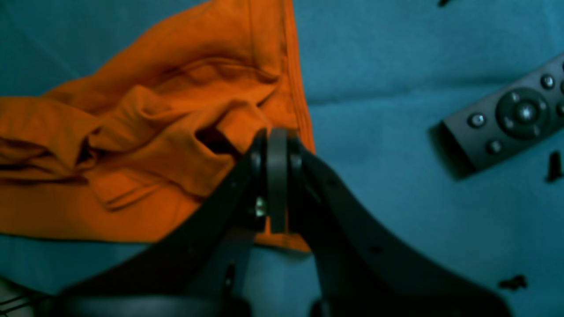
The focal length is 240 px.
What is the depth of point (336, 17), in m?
0.176
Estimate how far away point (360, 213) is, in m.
0.068
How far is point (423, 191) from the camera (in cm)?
16.1
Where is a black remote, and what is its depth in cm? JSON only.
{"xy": [516, 117], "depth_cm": 14.0}
